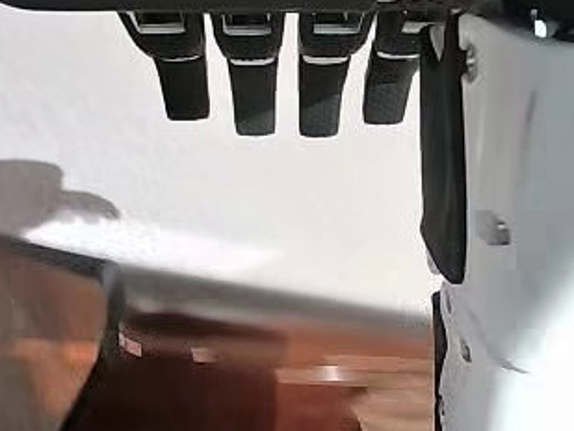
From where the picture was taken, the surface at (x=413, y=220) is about 80.5 cm away.
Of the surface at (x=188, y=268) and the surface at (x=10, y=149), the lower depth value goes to the surface at (x=10, y=149).
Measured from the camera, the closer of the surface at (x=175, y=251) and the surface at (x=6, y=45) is the surface at (x=6, y=45).
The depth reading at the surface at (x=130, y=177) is 58.1 cm.
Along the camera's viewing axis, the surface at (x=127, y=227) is 57.4 cm out.
